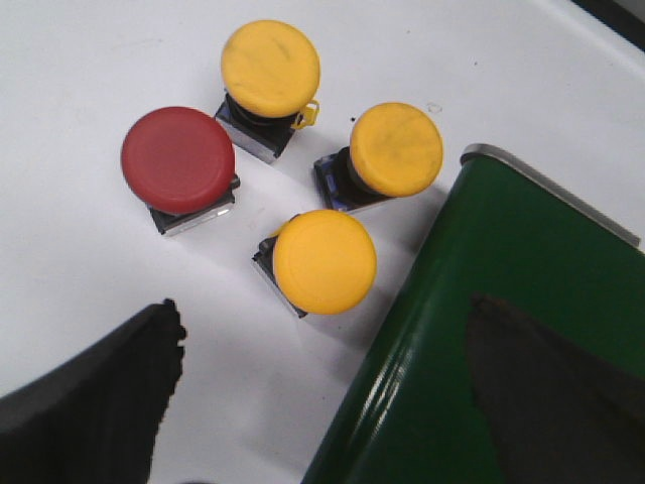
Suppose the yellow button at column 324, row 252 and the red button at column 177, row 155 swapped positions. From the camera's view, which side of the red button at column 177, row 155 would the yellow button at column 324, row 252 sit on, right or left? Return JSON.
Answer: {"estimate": "left"}
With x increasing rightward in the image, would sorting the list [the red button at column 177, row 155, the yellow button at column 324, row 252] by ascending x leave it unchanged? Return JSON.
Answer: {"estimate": "yes"}
